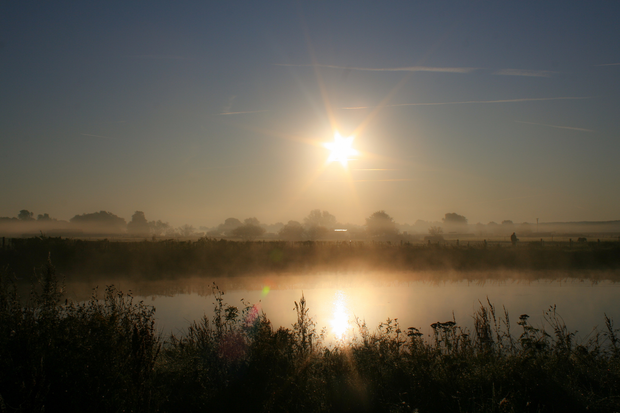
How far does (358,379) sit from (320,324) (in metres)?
4.15

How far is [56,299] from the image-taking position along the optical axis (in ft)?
22.2

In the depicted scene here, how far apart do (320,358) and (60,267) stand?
22239mm

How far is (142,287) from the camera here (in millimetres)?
17000

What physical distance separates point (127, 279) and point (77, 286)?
9.71ft

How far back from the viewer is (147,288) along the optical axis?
16938 mm

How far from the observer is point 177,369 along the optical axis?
4992 millimetres

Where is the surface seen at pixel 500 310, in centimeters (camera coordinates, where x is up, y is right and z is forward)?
(-321, 585, 1099)

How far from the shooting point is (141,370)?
351cm

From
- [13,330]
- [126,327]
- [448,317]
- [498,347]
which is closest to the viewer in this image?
[13,330]

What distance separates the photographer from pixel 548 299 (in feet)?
43.8

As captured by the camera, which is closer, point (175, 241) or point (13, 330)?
point (13, 330)

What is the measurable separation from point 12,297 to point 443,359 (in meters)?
6.59

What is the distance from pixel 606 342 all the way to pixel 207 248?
931 inches

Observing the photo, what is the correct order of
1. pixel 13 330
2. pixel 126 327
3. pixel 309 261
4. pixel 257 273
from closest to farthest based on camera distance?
1. pixel 13 330
2. pixel 126 327
3. pixel 257 273
4. pixel 309 261

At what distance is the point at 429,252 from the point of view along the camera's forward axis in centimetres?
2944

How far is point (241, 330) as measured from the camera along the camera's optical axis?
673 centimetres

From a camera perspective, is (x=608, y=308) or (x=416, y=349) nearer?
(x=416, y=349)

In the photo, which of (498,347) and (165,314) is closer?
(498,347)

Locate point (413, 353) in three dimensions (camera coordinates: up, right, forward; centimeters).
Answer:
(-233, 163, 566)

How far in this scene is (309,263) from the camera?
90.7 feet

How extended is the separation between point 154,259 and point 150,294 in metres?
10.2

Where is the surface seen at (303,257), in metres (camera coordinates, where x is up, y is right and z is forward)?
(-4.11, -0.54, 28.56)
